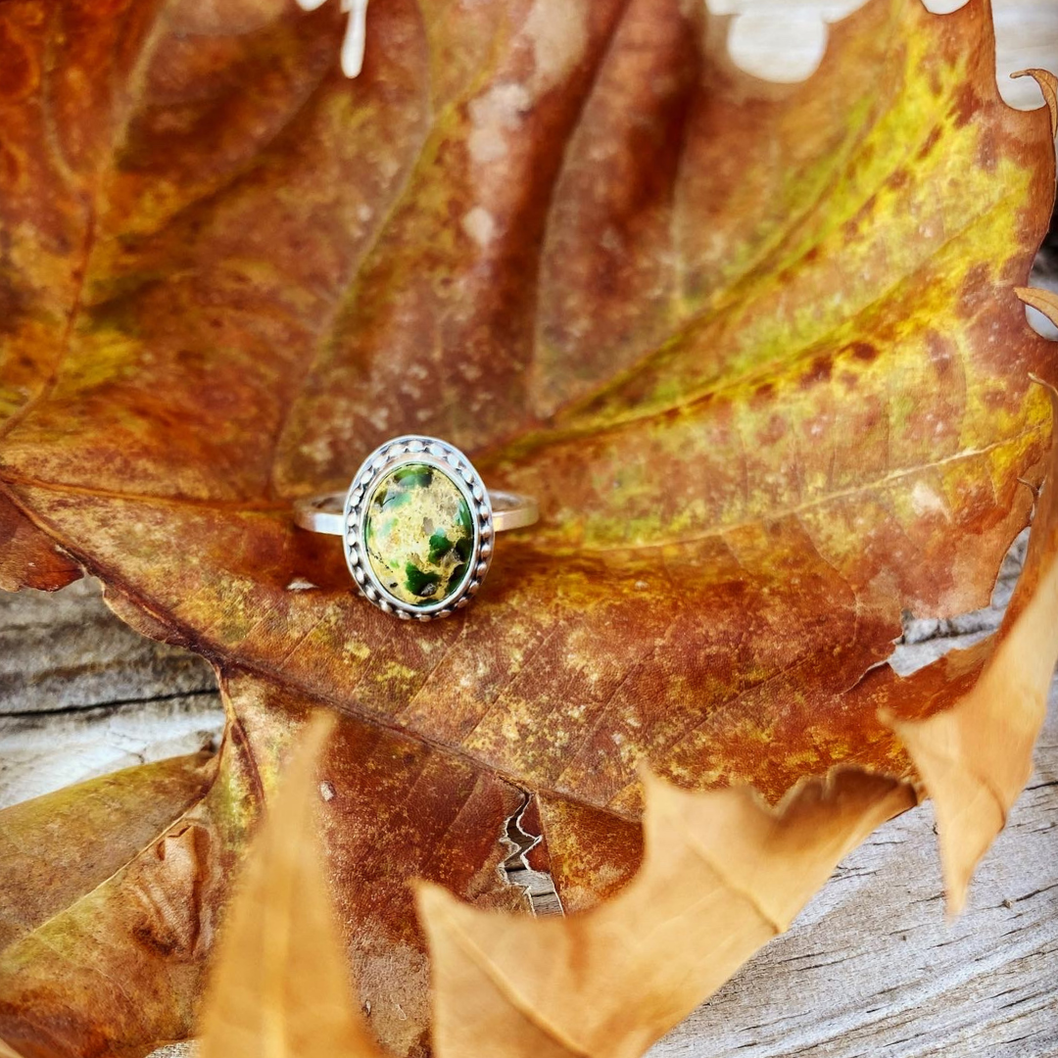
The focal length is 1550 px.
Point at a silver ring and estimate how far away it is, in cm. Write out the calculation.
Position in the image: (417, 527)
Endpoints: (294, 518), (529, 525)
Size in the image = sqrt((529 - 294)^2 + (525 - 518)^2) = 235 px
Real size ≈ 2.0 cm
Distance from the camera = focal length * real size / size in the image = 1550 * 2.0 / 235 = 13.2 cm
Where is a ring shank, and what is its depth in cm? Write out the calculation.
Position in the image: (334, 512)
Endpoints: (294, 514), (538, 510)
Size in the image = sqrt((538 - 294)^2 + (514 - 510)^2) = 244 px
Real size ≈ 2.0 cm
Distance from the camera = focal length * real size / size in the image = 1550 * 2.0 / 244 = 12.7 cm
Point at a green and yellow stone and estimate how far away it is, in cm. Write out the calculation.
Position in the image: (419, 534)
Endpoints: (411, 463), (425, 605)
Size in the image = sqrt((425 - 411)^2 + (605 - 463)^2) = 143 px
Real size ≈ 1.2 cm
Distance from the camera = focal length * real size / size in the image = 1550 * 1.2 / 143 = 13.0 cm
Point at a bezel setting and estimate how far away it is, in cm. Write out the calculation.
Position in the image: (362, 505)
Endpoints: (413, 434), (418, 620)
Size in the image = sqrt((418 - 413)^2 + (620 - 434)^2) = 186 px
Real size ≈ 1.5 cm
Distance from the camera = focal length * real size / size in the image = 1550 * 1.5 / 186 = 12.5 cm
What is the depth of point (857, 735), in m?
0.11
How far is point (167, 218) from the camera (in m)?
0.13
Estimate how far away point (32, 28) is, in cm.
11.9
